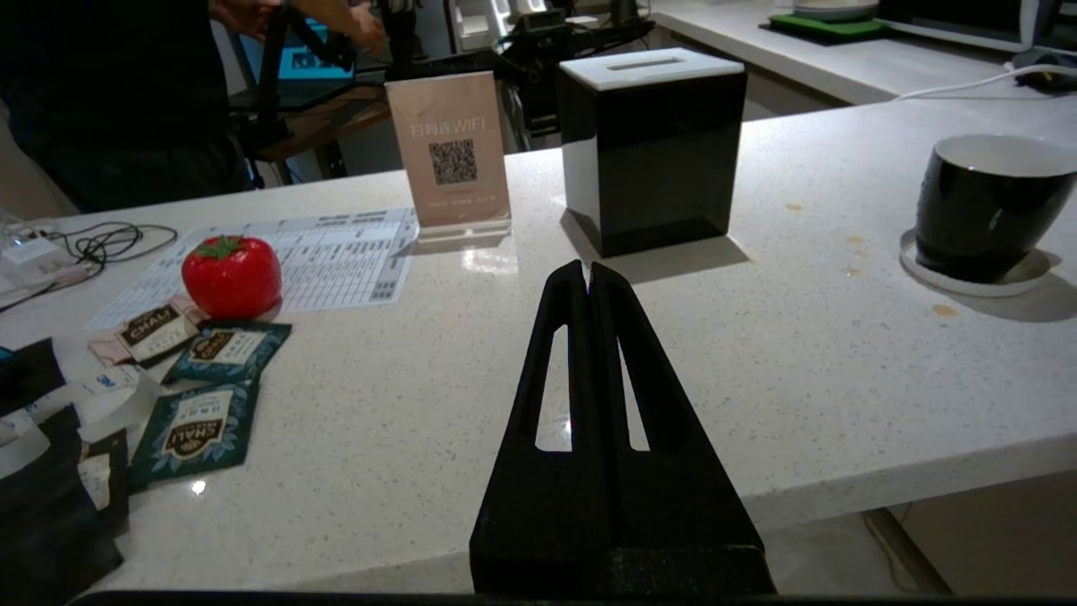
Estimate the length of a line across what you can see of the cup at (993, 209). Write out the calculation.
Real size ≈ 12.1 cm
Edge pixels: (981, 282), (1007, 135)
Size in pixels = sqrt((1007 - 981)^2 + (282 - 135)^2) = 149 px
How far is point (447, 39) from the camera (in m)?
1.590
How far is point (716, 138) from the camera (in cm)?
48.5
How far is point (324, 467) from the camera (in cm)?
35.0
